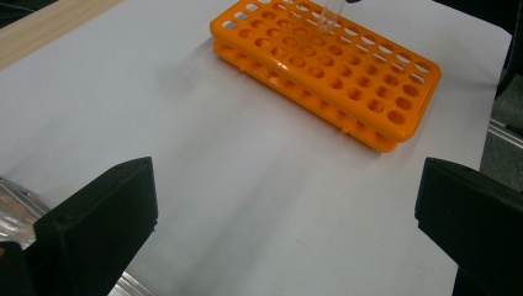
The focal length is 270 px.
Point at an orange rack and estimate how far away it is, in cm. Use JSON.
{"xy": [354, 77], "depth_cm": 27.7}
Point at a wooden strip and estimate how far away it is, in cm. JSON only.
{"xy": [31, 32], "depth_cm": 35.7}
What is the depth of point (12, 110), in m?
0.27
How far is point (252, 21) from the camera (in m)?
0.30
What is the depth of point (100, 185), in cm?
7.0
